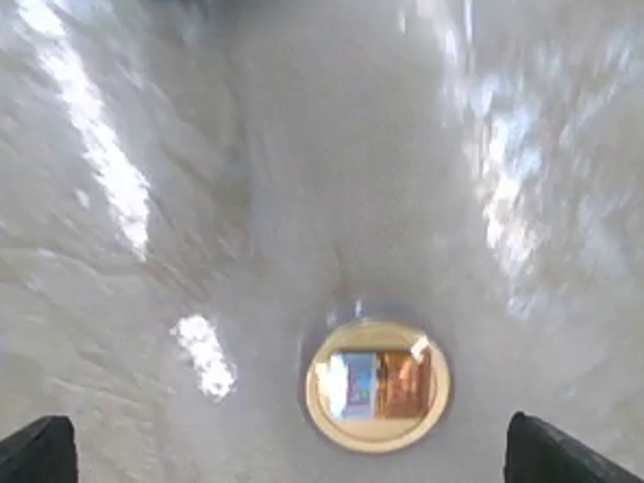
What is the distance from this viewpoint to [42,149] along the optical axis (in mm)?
208

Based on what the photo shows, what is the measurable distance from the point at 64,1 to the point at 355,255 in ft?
0.30

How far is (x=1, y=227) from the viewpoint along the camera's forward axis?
0.699 feet

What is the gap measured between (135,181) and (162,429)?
0.07 m

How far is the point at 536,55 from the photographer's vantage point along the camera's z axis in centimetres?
20.5

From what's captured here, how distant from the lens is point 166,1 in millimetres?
200

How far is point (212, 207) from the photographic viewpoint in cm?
21.3

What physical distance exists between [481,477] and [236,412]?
2.82 inches

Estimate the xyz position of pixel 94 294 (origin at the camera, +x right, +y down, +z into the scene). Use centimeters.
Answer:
(-5.9, 1.4, 21.9)

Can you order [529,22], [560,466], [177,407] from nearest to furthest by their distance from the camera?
[560,466] → [529,22] → [177,407]

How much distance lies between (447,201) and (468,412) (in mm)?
59

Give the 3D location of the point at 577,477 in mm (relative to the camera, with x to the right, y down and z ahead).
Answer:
(33, 31, 109)

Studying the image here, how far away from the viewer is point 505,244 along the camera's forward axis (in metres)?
0.22

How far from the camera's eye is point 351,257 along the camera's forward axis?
0.714 ft

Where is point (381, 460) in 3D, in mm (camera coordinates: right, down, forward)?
(17, 61, 234)

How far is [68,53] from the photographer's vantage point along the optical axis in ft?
0.66

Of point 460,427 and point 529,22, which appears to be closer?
point 529,22

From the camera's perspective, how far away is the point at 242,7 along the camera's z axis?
20.1 centimetres

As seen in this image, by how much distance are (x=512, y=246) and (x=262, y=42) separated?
79mm

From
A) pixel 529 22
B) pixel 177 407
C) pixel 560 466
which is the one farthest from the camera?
pixel 177 407

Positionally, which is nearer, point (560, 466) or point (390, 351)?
point (560, 466)

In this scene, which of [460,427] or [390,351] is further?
[460,427]

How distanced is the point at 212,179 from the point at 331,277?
0.04 m
